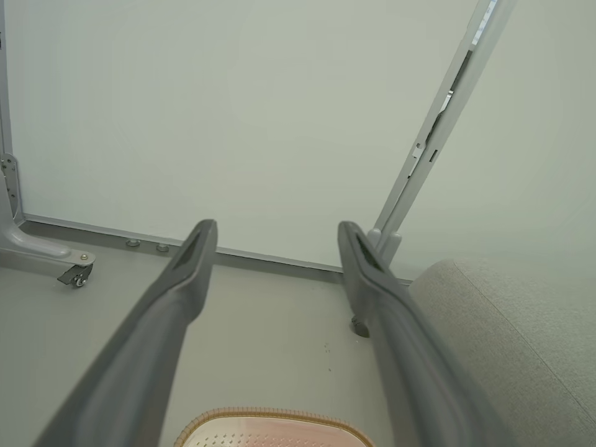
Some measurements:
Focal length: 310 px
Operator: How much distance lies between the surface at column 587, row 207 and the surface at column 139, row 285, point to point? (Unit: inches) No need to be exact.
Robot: Around 53 inches
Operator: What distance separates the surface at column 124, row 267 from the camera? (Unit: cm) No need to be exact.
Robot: Around 77 centimeters
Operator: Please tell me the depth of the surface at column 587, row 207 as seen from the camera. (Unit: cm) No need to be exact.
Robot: Around 100 centimeters
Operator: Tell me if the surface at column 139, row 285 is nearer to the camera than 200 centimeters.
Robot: Yep
